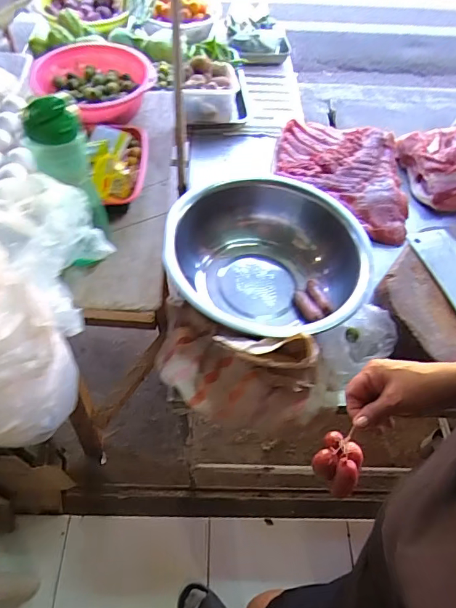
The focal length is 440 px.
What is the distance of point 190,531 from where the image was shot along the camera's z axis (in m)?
1.186

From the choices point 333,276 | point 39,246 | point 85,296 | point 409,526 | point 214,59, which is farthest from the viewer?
point 214,59

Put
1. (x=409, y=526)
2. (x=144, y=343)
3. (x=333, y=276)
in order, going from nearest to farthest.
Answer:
(x=409, y=526) → (x=333, y=276) → (x=144, y=343)

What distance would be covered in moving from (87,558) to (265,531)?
472mm

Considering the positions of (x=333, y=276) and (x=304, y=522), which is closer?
(x=333, y=276)

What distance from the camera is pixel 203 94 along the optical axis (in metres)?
1.080

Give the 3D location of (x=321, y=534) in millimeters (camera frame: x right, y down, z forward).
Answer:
(256, 634, 1204)

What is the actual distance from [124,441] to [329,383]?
0.814 metres

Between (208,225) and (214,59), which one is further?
(214,59)

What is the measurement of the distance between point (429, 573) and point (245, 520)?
110.7 cm

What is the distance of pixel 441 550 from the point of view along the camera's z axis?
22.8 centimetres

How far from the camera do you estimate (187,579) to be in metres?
1.124

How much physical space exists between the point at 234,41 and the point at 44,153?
0.994m

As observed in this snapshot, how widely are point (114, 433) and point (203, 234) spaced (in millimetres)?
776

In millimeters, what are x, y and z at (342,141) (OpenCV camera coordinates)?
(280, -396, 1069)

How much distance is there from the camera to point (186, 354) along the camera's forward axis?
743 millimetres

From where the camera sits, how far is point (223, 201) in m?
0.863

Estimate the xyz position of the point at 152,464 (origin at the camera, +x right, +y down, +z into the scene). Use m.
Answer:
(-0.229, 0.487, 1.329)

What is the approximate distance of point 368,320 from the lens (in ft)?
2.652

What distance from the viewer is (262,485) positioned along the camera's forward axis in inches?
51.35

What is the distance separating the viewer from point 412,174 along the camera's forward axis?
1.083 m

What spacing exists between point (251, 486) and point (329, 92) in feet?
7.424

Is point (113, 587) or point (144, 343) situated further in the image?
point (144, 343)
